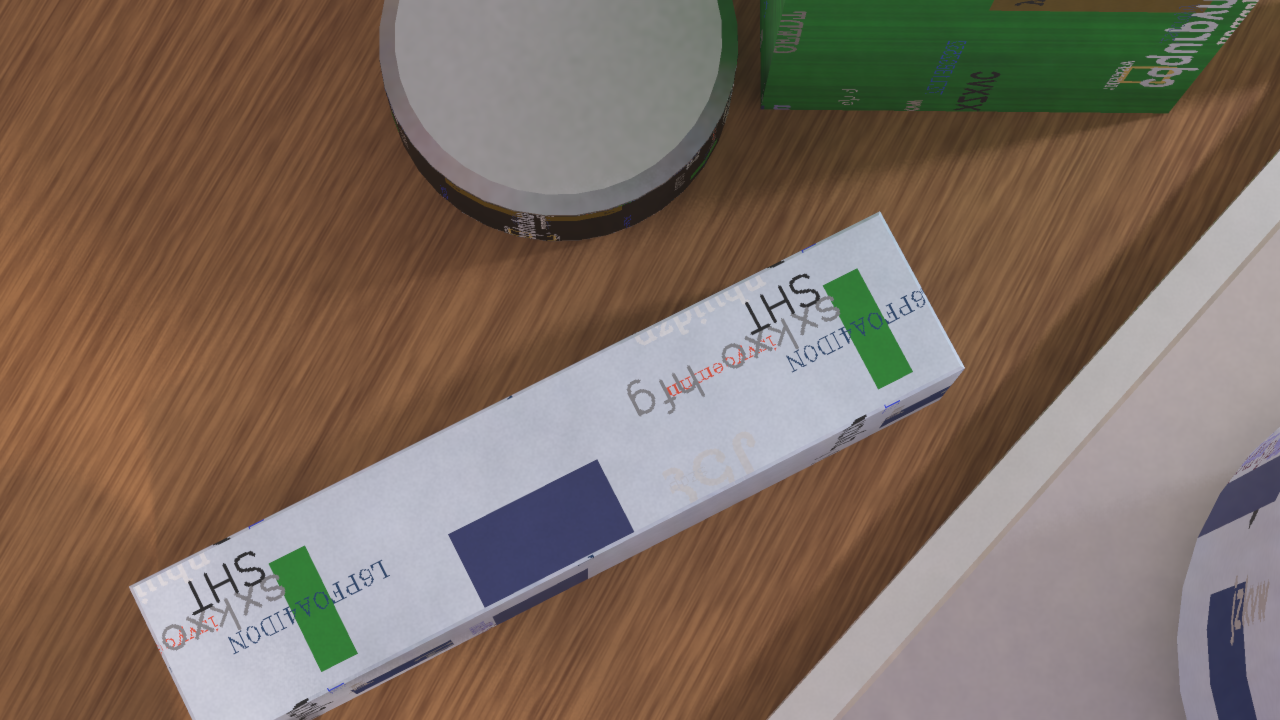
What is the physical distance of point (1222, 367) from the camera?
1.007ft

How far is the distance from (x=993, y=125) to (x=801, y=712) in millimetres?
155

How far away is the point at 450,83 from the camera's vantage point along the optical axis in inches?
23.33

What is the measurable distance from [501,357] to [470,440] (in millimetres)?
53

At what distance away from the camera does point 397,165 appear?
625 millimetres

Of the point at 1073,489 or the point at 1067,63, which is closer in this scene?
the point at 1073,489

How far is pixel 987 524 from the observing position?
59.5cm

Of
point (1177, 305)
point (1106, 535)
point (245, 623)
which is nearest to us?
point (1106, 535)

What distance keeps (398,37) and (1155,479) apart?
326mm

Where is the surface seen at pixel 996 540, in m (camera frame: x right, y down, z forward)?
(0.044, 0.022, 0.312)

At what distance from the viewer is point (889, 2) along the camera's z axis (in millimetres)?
546

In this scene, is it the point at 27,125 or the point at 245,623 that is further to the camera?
the point at 27,125

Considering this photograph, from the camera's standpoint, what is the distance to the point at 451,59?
594mm

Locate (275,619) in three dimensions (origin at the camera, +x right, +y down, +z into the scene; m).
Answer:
(-0.080, 0.057, 0.559)

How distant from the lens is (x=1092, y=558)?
302 millimetres

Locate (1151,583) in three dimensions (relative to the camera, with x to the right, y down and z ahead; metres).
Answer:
(0.061, 0.027, 0.302)

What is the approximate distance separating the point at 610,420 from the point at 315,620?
0.079 m

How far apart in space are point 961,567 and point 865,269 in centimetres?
7.5

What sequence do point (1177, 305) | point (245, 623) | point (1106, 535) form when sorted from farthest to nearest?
1. point (1177, 305)
2. point (245, 623)
3. point (1106, 535)

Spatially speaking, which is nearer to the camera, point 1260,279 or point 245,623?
point 1260,279

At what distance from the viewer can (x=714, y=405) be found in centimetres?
57.0

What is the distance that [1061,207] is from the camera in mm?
626

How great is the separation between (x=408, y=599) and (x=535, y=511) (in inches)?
1.34
